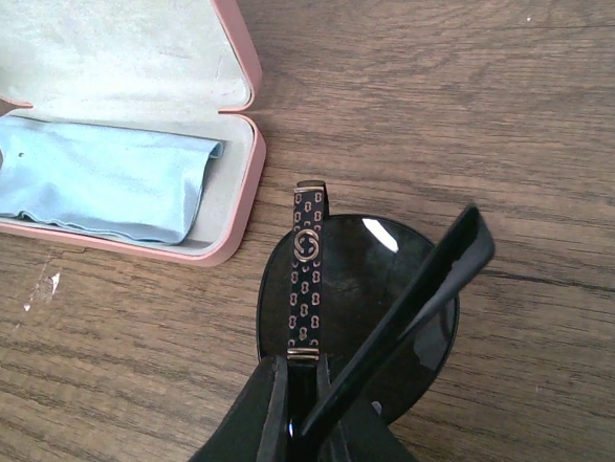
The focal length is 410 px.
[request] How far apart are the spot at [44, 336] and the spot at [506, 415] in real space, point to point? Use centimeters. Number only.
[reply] 19.3
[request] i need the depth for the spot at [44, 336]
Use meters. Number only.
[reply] 0.183
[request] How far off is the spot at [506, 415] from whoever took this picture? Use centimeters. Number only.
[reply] 13.1
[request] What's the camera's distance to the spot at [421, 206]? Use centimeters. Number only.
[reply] 16.2
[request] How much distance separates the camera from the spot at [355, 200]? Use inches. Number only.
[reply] 6.7
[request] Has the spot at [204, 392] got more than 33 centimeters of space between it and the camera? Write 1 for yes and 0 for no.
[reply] 0
